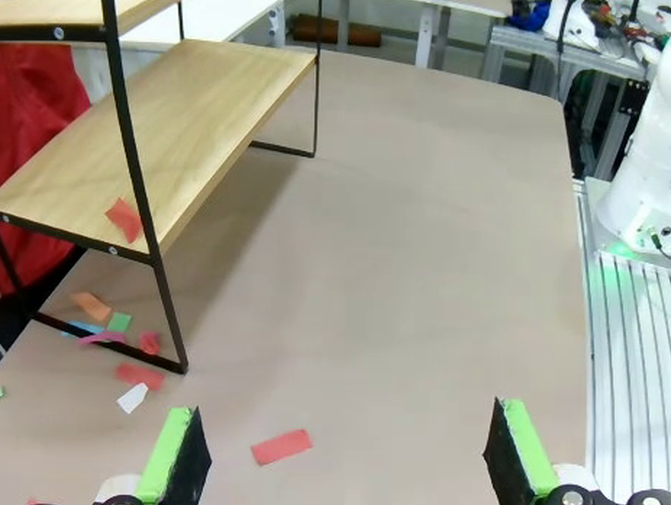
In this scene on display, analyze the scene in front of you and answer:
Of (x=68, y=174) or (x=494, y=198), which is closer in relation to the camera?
(x=68, y=174)

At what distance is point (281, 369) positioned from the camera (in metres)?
0.501

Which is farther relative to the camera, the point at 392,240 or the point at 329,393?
the point at 392,240

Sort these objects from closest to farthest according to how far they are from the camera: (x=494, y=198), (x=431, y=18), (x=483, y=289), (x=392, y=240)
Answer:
(x=483, y=289) → (x=392, y=240) → (x=494, y=198) → (x=431, y=18)

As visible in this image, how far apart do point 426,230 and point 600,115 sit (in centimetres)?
207.8

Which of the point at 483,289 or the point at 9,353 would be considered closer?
the point at 9,353

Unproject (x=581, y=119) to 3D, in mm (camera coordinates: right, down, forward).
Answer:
(1199, -648, 2322)

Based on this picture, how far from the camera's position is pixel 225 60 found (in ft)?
2.082

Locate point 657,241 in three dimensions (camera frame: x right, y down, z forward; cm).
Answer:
(58.0, -2.1, 82.8)

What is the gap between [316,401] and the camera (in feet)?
1.568

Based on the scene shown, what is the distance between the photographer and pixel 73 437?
1.399 feet

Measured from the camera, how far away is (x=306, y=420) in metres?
0.463

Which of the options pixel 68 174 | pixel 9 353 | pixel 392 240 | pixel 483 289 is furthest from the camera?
pixel 392 240

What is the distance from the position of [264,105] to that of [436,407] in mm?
358

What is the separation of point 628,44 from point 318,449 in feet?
6.822

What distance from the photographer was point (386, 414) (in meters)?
0.472

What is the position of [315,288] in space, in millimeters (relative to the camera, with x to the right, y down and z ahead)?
(-22, 39, 581)

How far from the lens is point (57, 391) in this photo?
1.509 ft

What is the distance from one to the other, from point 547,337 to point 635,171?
46.7cm

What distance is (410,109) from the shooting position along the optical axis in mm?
896

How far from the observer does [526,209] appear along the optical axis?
2.327 ft

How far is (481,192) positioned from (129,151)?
21.22 inches

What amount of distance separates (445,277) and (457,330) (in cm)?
7.7
